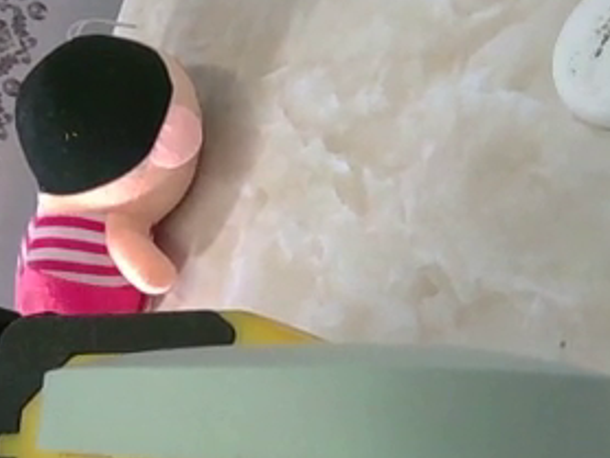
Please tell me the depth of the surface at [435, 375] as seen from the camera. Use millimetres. 62 millimetres
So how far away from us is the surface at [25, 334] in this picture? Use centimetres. 12.8 centimetres
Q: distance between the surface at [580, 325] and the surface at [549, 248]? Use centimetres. 2.9 centimetres
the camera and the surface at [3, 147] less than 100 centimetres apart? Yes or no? yes
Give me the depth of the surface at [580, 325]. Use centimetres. 28.2 centimetres
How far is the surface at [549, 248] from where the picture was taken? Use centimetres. 29.8 centimetres
